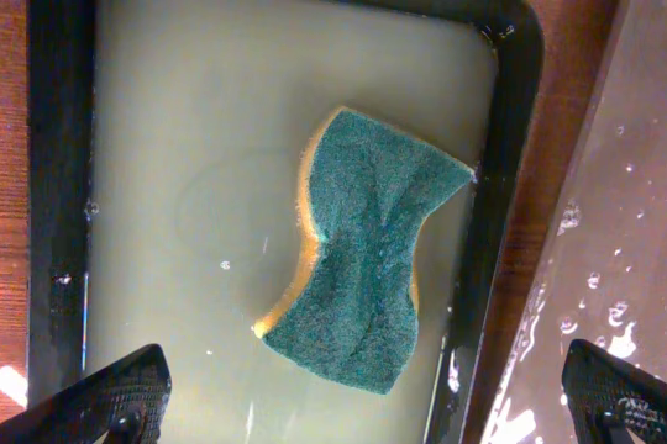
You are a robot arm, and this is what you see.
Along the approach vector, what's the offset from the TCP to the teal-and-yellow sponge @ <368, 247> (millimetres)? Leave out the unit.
83
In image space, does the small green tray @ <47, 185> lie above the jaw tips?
yes
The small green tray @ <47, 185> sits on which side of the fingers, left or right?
left
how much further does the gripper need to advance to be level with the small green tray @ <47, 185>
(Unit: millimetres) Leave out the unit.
76
